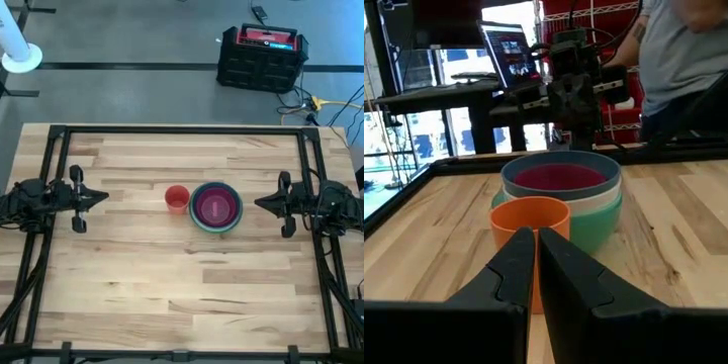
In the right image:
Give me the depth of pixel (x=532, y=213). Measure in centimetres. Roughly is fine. 39 cm
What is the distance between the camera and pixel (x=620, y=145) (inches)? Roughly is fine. 31 in
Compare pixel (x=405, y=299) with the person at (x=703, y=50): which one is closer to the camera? pixel (x=405, y=299)
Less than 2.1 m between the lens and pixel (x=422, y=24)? yes
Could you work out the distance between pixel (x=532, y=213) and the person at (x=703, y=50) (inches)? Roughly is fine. 32 in
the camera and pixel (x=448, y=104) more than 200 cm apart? no
